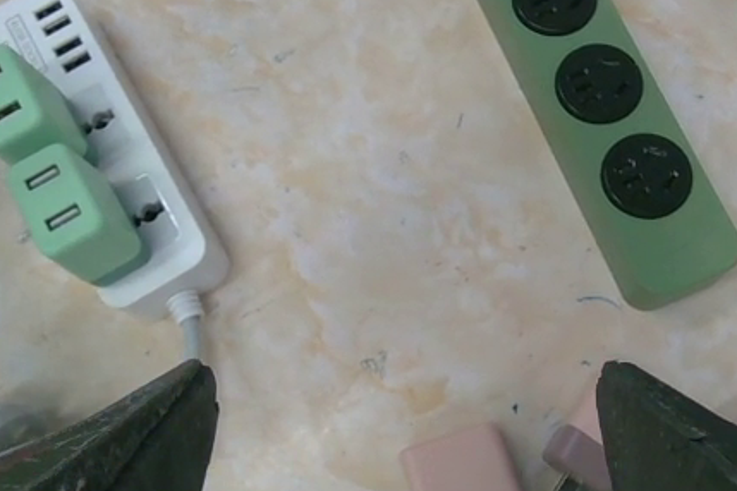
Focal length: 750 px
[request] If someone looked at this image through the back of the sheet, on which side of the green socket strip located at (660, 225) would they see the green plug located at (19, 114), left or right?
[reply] right
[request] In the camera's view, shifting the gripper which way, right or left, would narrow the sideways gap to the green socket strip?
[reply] right
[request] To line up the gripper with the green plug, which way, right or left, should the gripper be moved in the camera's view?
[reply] left
